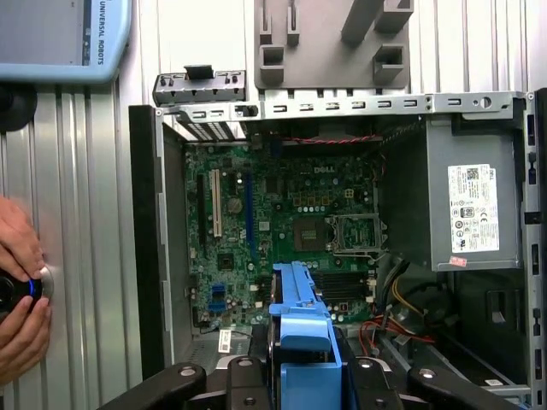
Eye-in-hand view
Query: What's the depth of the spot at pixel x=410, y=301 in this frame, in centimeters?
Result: Its depth is about 44.8 cm.
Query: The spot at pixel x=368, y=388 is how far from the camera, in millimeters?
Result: Approximately 98 mm.
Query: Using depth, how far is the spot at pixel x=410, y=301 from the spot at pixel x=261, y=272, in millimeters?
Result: It's about 202 mm.
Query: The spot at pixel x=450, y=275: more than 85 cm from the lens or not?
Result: No
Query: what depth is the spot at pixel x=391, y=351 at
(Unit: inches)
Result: Its depth is about 15.0 in.
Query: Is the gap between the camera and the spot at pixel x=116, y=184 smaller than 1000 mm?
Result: Yes
